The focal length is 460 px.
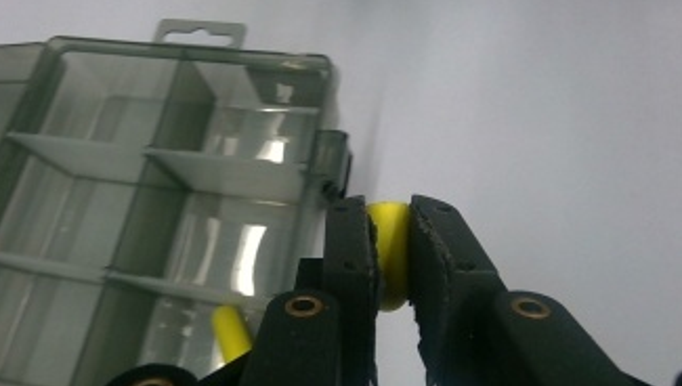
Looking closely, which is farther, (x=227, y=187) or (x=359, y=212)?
(x=227, y=187)

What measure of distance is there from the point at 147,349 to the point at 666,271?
0.689ft

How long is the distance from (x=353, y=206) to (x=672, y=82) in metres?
0.20

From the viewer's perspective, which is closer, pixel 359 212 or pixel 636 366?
pixel 359 212

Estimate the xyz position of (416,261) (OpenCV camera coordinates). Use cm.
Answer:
(1.4, 1.3, 8.4)

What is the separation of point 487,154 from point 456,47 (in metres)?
0.06

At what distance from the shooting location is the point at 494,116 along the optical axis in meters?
0.21

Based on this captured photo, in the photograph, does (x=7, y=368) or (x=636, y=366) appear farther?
(x=7, y=368)

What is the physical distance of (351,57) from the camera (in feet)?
0.75

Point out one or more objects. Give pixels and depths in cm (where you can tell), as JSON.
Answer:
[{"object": "bench", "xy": [552, 112], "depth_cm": 20.7}, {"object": "box", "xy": [114, 215]}]

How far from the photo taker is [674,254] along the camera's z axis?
0.18m

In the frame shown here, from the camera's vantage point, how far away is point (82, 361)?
0.15 m

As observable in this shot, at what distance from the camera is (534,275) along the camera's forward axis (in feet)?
0.59

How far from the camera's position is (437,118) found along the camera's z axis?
0.21m

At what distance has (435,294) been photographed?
2.86 inches

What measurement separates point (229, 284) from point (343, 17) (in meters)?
0.15

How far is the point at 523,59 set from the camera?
21.9 cm

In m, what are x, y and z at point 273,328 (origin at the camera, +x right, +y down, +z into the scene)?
(-0.009, 0.018, 0.061)
